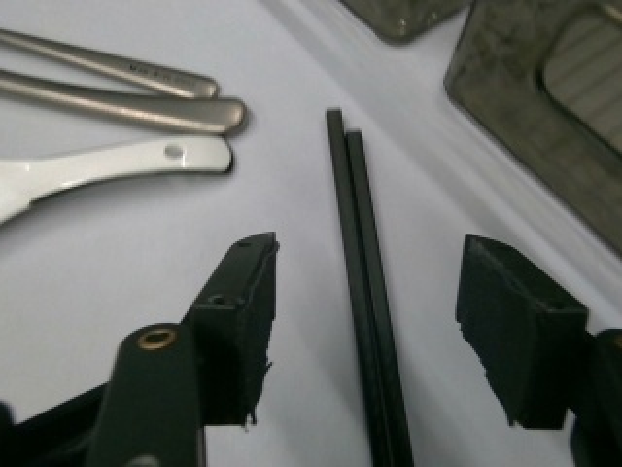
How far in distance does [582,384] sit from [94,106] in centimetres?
18.2

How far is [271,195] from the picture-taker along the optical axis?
0.154m

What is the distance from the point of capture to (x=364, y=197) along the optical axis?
5.93 inches

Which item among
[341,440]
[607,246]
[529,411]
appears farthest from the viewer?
[607,246]

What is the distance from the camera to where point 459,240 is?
144mm

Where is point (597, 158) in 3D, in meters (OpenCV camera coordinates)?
(0.088, -0.023, 0.126)

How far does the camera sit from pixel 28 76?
0.583ft

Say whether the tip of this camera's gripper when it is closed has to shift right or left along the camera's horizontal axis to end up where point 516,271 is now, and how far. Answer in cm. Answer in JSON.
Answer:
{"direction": "right", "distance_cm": 2.5}

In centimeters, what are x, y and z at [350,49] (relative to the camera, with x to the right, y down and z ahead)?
(1.8, -8.0, 18.3)

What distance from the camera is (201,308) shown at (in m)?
0.069

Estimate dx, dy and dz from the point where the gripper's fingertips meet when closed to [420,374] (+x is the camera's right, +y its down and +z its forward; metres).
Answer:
(0.020, 0.036, 0.014)

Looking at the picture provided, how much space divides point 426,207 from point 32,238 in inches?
5.50

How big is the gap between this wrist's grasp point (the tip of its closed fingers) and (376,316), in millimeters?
30

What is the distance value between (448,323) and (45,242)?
14.0 cm

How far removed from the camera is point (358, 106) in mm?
170

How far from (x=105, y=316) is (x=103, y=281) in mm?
12

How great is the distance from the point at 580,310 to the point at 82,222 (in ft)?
0.502

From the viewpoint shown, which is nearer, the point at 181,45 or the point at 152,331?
the point at 152,331

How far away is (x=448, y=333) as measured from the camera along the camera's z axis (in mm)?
131

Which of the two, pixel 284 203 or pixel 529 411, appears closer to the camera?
pixel 529 411

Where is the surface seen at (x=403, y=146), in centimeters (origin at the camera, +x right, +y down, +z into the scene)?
(3.6, -3.3, 16.1)

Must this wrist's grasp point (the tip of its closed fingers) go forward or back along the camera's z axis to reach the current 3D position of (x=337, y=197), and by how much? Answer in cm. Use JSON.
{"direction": "forward", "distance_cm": 4.1}

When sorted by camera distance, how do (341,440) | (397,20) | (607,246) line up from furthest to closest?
(397,20), (607,246), (341,440)

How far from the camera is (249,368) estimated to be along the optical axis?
0.072 meters

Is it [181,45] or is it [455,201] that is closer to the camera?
[455,201]

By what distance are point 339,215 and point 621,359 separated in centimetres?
10.0

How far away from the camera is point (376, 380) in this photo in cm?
12.5
